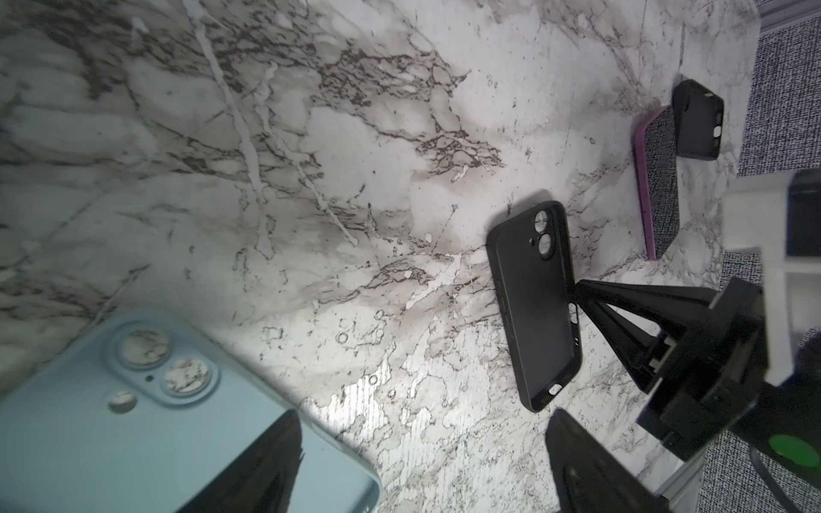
Suppose a fan blew on the light blue case at (111, 422) from the side that faces away from the centre of the picture. Which way would it get pushed, right or left?
Answer:
Right.
To drag the purple-edged phone at (657, 186) toward the middle of the image, which side of it do you hold, left or right?
Answer:
Left.
